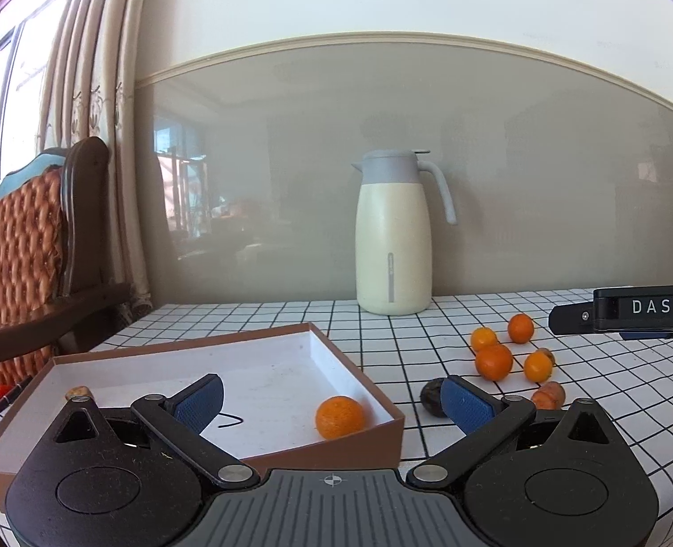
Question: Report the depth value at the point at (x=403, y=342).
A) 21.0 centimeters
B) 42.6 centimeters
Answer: B

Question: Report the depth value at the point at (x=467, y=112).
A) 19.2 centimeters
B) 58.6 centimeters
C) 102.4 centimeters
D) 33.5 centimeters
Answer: B

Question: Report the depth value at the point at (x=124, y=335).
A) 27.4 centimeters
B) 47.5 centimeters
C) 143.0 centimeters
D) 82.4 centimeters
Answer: B

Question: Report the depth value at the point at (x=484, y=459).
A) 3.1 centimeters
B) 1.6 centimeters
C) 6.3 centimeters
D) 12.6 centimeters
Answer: C

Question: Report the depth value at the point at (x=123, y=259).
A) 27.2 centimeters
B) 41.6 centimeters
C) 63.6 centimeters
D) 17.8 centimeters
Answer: C

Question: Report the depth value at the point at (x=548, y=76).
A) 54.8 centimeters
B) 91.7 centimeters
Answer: A

